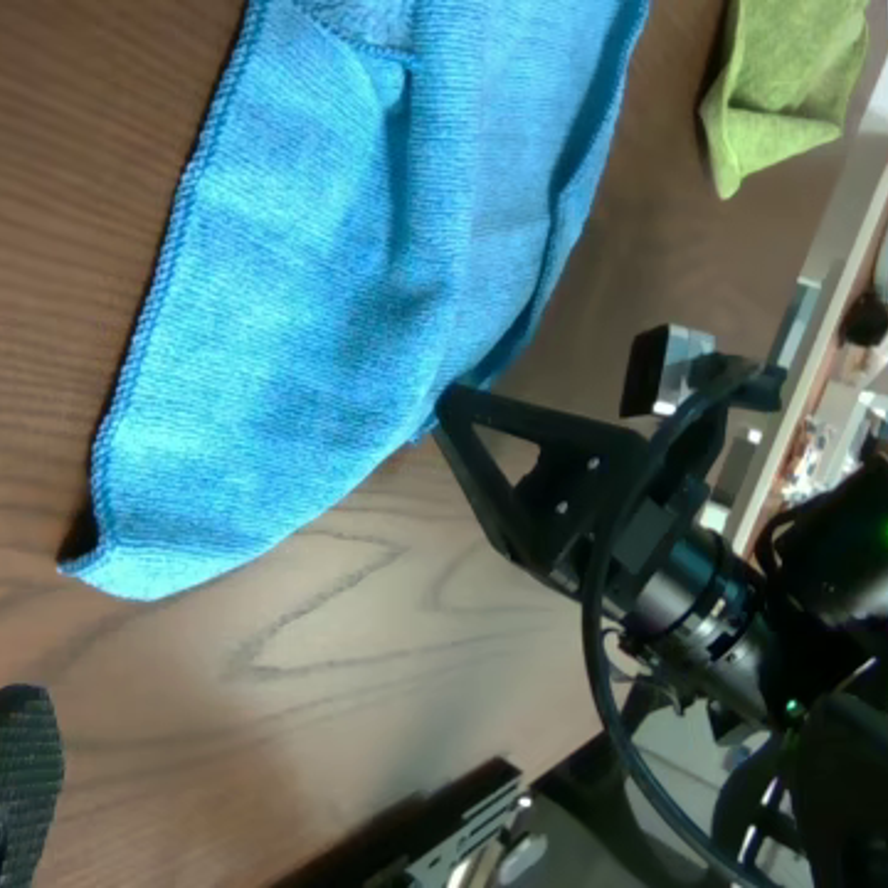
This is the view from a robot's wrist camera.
Question: what sideways move puts the gripper in line with the cloth located at x=388, y=186? Tell me briefly.
Answer: 1.0 centimeters left, approximately.

Question: For the tool to point directly at the cloth located at x=388, y=186, does it move up or down in the camera picture? Answer in a sentence.
Answer: Nudge it up.

Question: What's the distance to the cloth located at x=388, y=186 from the camera position? Tell me briefly.
Answer: 27.7 centimeters or so.

